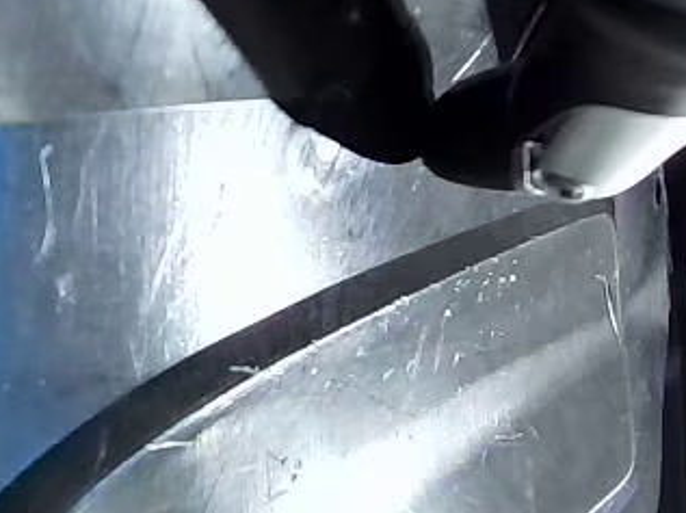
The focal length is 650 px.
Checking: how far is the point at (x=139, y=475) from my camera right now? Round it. ~3 inches.
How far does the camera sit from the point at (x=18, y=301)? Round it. ~3 inches.
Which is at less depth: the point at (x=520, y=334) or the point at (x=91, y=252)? The point at (x=91, y=252).
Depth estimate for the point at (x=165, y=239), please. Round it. ~3 inches.
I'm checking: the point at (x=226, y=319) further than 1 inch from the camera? Yes.
